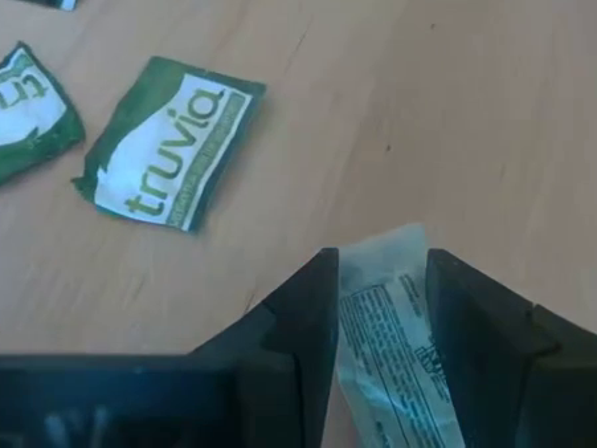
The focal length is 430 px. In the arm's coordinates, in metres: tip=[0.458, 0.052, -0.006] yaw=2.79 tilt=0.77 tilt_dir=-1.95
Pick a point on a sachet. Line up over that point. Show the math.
Sachet: at (383, 318)
Where the gripper would land: (380, 281)
Offset right in the picture ~ 0.000 m
Offset up in the picture ~ -0.009 m
Picture right, in the arm's axes = (cos(yaw), sin(yaw)) = (cos(2.79), sin(2.79)) = (-0.939, 0.344)
Picture up, in the arm's axes = (-sin(yaw), cos(yaw)) = (-0.344, -0.939)
Move = offset right * picture right + offset up * picture up = 0.000 * (-0.939, 0.344) + (-0.009) * (-0.344, -0.939) = (0.003, 0.008) m
New position = tip + move = (0.458, 0.052) + (0.003, 0.008) = (0.461, 0.060) m
Length of the move = sqrt(0.003**2 + 0.008**2) = 0.009 m
Lined up before moving (within 0.02 m)? 0.009 < 0.02, so yes
